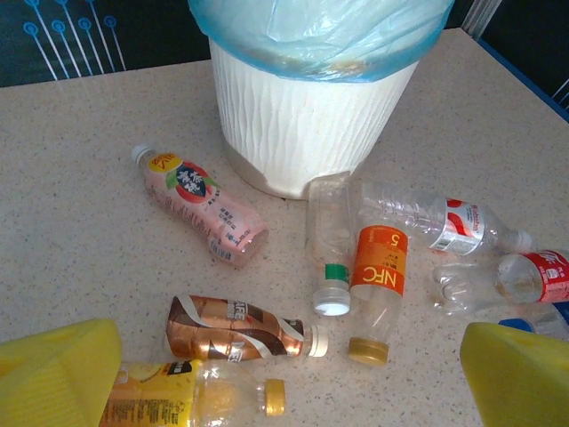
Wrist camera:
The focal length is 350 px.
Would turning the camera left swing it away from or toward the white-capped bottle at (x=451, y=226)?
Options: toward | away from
away from

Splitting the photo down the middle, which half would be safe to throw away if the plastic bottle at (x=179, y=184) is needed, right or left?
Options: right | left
right

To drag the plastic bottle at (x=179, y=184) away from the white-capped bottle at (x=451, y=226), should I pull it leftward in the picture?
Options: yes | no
yes

